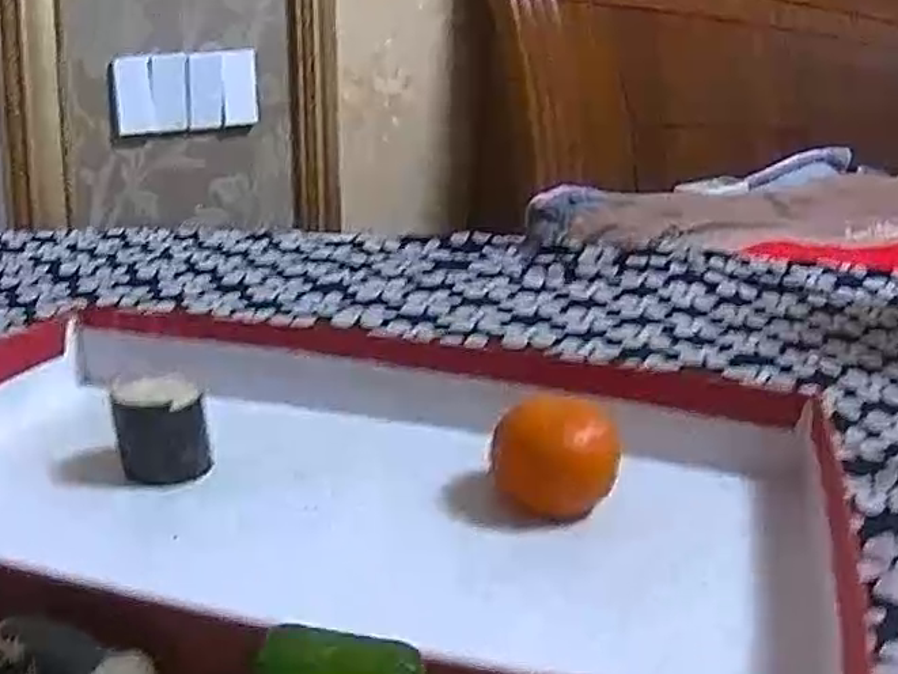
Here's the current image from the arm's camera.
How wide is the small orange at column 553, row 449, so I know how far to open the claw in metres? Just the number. 0.042
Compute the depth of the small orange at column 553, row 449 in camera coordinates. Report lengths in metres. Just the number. 0.318
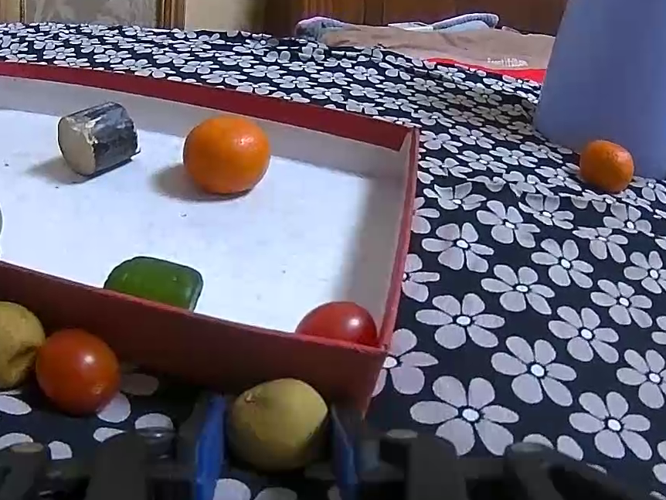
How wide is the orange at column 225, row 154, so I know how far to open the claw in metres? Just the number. 0.043
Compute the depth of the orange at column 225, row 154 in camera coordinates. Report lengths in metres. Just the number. 0.272
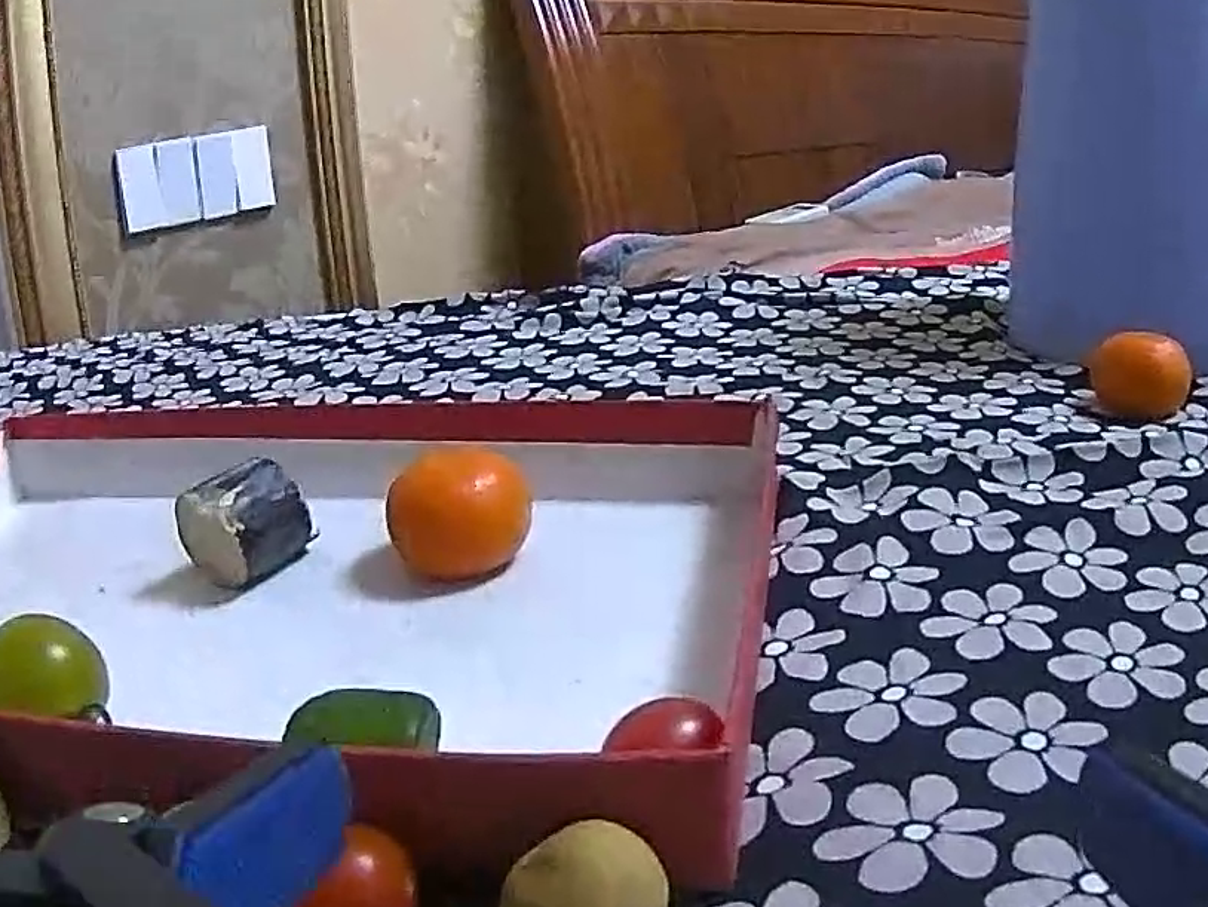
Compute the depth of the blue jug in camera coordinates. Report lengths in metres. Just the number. 0.486
